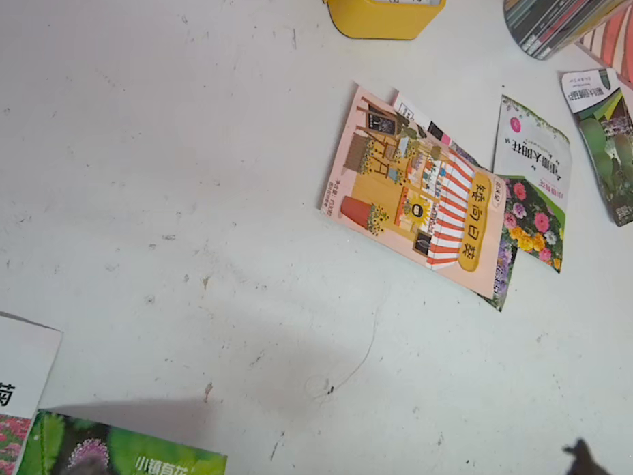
<question>Point 219,463 and point 358,127: which of them is farther from the lens?
(a) point 358,127
(b) point 219,463</question>
<answer>(a) point 358,127</answer>
<question>Point 370,110 and point 312,424: which of them is farther from the lens?
(a) point 312,424
(b) point 370,110</question>
<answer>(b) point 370,110</answer>
<question>Point 365,311 and point 275,445: which of them is farther from the lens?
(a) point 365,311
(b) point 275,445</question>
<answer>(a) point 365,311</answer>
<question>Can you tell how far point 226,286 is from the camera?
(a) 30.5 cm
(b) 15.7 cm
(c) 59.1 cm
(d) 8.1 cm</question>
<answer>(a) 30.5 cm</answer>
<question>How far off is point 226,286 from point 358,127?
(a) 8.2 cm
(b) 4.2 cm
(c) 16.3 cm
(d) 32.1 cm</question>
<answer>(c) 16.3 cm</answer>
